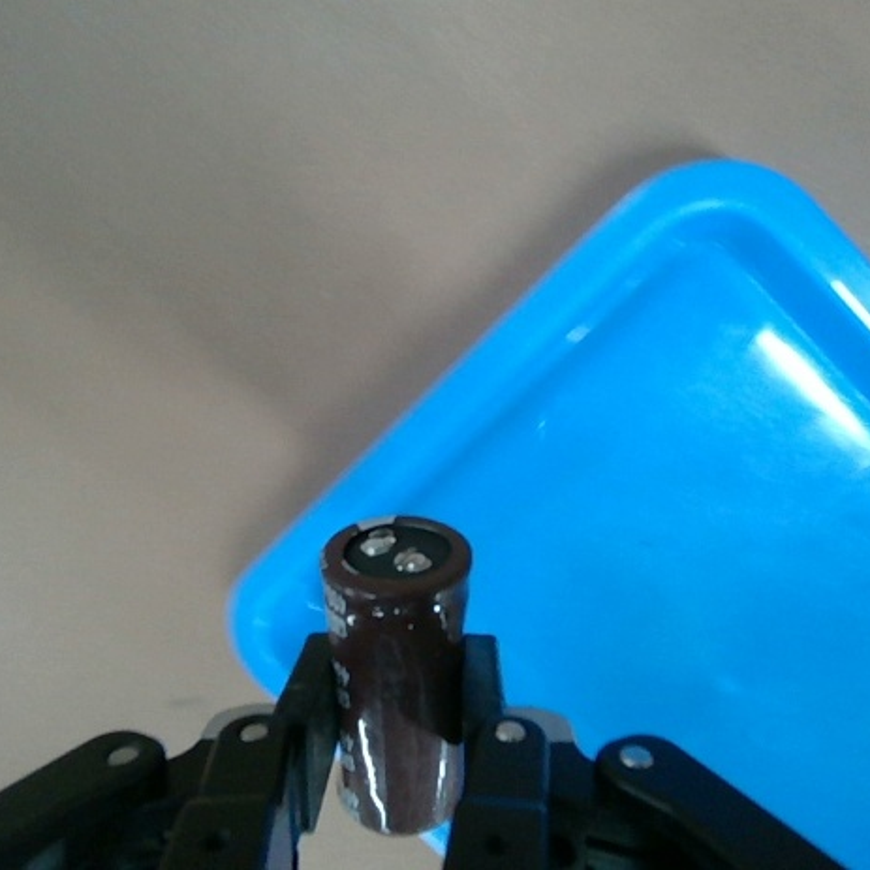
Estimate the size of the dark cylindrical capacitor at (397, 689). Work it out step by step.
Actual size ≈ 6.6 cm
Edge pixels: (397, 517), (397, 833)
Size in the image = 833 − 517 = 316 px
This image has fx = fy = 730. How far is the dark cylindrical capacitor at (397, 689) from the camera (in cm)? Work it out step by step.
Distance from the camera = focal length × actual size / size in the image = 730 × 6.6 / 316 = 15.2 cm
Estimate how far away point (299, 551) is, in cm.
27.0
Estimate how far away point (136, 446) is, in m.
0.31
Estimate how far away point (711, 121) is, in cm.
23.3
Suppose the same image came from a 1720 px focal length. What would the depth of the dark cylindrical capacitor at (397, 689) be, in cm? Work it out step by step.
Distance from the camera = focal length × actual size / size in the image = 1720 × 6.6 / 316 = 35.9 cm
